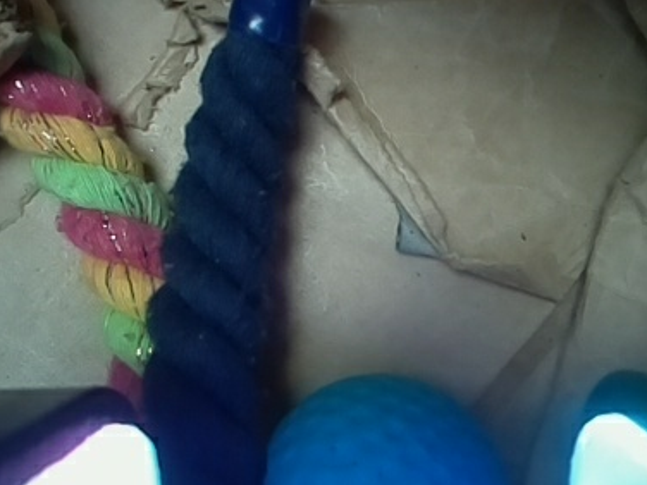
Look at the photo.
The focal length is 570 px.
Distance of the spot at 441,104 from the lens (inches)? 4.3 in.
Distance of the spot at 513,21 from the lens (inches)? 4.3 in.
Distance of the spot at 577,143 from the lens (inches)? 4.3 in.
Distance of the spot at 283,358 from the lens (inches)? 4.3 in.
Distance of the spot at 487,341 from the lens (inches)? 4.3 in.
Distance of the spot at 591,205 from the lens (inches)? 4.3 in.
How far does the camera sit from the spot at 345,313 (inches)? 4.3 in.
